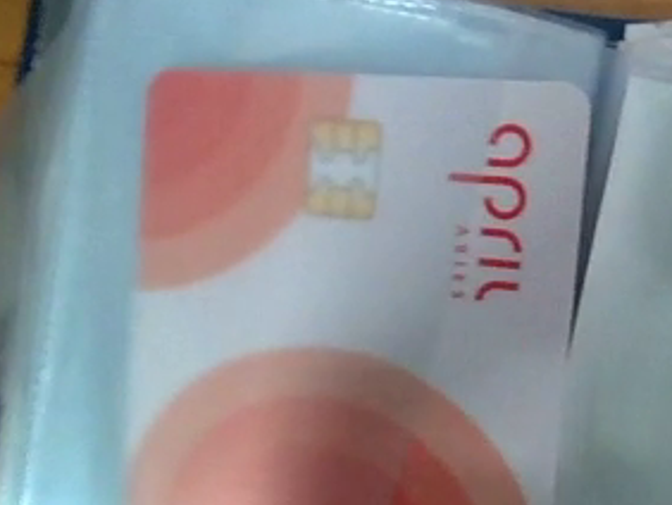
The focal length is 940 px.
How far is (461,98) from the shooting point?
0.104 meters

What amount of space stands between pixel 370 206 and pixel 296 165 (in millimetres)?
10

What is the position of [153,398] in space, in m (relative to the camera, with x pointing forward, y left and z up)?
(0.118, 0.023, -0.018)

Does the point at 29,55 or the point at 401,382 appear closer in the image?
the point at 401,382

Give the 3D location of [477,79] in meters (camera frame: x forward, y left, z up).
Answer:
(0.103, -0.016, 0.019)

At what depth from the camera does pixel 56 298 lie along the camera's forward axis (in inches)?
4.88

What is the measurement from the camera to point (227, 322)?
0.373ft

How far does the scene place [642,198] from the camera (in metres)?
0.099

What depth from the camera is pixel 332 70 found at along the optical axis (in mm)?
109

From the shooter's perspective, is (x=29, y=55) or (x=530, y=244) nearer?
(x=530, y=244)

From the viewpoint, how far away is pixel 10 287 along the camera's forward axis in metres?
0.131

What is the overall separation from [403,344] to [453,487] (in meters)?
0.017

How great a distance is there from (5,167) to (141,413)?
0.045 meters

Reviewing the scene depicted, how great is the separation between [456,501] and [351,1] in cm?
5.8

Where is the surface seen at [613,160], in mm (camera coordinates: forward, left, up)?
(100, -30, 10)

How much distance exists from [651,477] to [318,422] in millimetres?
38

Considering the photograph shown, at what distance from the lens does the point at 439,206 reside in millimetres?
105

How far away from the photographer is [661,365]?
0.099 m

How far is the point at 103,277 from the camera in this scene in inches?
4.75

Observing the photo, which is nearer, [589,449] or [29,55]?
[589,449]
